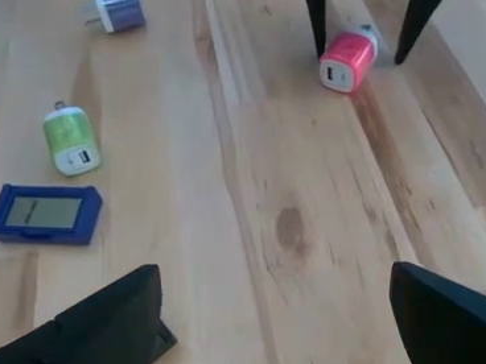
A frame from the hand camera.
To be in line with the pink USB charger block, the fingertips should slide 2.3 inches right.
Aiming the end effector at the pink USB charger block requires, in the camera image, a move up.
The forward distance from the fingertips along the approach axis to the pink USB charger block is 8.2 inches.
